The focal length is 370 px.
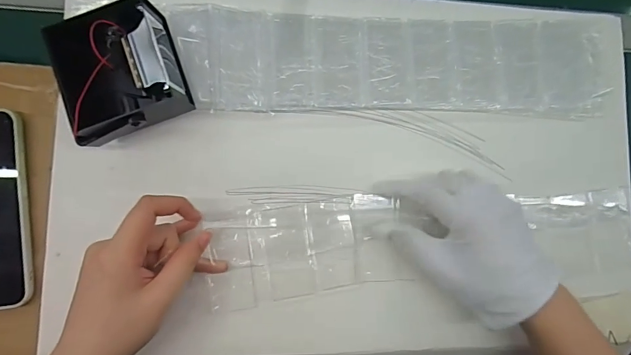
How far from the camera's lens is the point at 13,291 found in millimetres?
298

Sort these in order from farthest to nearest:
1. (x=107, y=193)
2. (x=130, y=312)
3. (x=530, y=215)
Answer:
1. (x=530, y=215)
2. (x=107, y=193)
3. (x=130, y=312)

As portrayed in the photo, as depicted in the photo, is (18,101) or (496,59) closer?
(18,101)

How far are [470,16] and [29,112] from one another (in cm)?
41.3

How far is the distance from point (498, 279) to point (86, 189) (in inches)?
13.50

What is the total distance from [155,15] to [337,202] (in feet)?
0.724

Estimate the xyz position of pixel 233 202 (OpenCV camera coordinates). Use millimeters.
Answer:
(-72, 23, 332)

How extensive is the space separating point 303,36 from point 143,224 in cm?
21.1

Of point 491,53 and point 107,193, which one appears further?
point 491,53

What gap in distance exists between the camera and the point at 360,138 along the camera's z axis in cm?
34.8

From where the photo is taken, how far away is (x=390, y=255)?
0.340m

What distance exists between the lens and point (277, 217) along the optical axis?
334 mm

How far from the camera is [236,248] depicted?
32.8 cm

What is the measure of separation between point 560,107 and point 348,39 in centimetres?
22.8

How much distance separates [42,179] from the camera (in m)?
0.316

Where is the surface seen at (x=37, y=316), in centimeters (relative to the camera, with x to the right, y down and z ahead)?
(-22.2, 11.1, 30.7)

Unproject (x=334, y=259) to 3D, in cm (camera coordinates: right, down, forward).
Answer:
(1.7, 7.4, 33.6)

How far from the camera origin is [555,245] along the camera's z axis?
36.1 cm

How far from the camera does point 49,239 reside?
313 mm

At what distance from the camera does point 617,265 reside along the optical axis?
372 millimetres

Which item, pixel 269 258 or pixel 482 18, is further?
pixel 482 18

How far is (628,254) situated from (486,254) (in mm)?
207

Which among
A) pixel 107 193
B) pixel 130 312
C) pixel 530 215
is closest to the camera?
pixel 130 312
